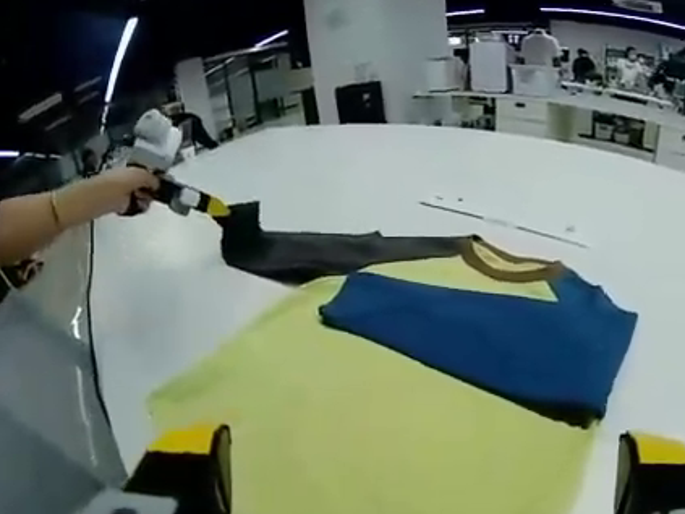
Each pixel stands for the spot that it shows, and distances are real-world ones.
Question: Please compute the straight-line distance between point (434,133) and point (540,247). A rough figure will do.
Answer: 784 millimeters

Question: What is the distance between point (463,209) and point (408,33), measured point to point? A rough figure will do.
Answer: 2884 millimeters

Question: what depth is point (408,33) at
A rough figure will do.
Answer: 2605 millimeters

Question: From point (651,331), how far is point (621,77)? A rough figure will do.
Answer: 5961 millimeters

Question: distance from camera to point (463,209)? A rough figure will do.
Answer: 528 millimeters

Question: How much farther off is point (621,77) than point (540,247)? A rough figure will do.
Answer: 3115 millimeters

Question: Which one is less deep in the scene, point (416,300) or point (434,133)?
Answer: Point (416,300)

Question: Guess how far point (651,331) is from the lens. A rough figure will do.
Answer: 230 millimeters

